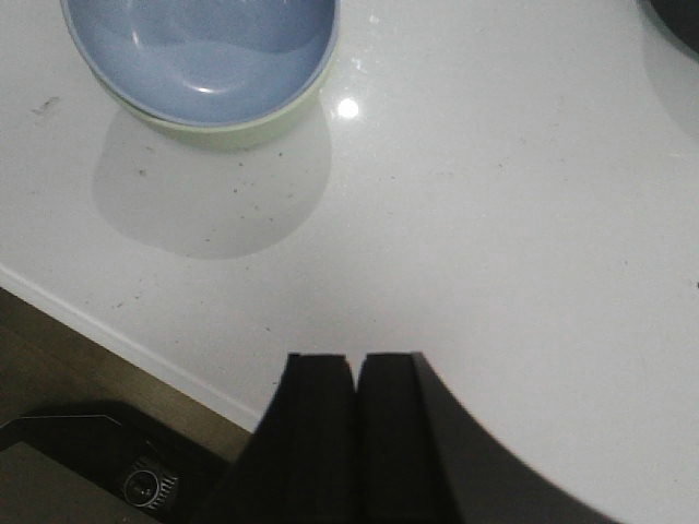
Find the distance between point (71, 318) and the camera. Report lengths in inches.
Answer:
That's 11 inches.
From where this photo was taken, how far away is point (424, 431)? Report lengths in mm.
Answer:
About 89 millimetres.
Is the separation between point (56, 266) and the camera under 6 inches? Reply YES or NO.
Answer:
NO
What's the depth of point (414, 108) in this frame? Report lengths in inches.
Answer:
About 13 inches from the camera.
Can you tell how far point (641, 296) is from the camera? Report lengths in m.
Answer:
Maybe 0.31 metres.
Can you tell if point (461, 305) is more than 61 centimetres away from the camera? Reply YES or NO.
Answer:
NO
